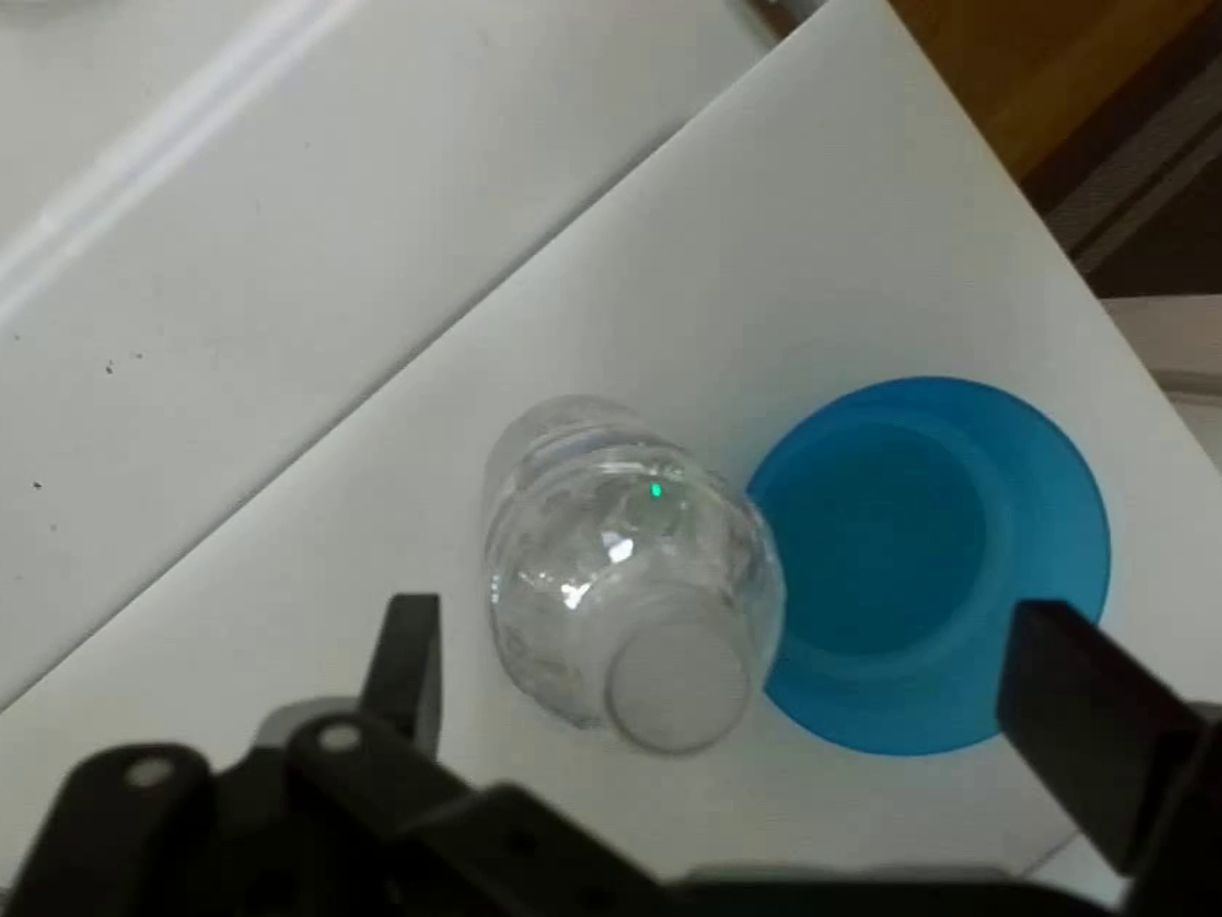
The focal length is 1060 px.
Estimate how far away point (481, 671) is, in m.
0.38
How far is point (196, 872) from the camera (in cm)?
10.2
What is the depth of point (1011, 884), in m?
0.10
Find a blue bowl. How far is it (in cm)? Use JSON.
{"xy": [933, 558], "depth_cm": 37.9}
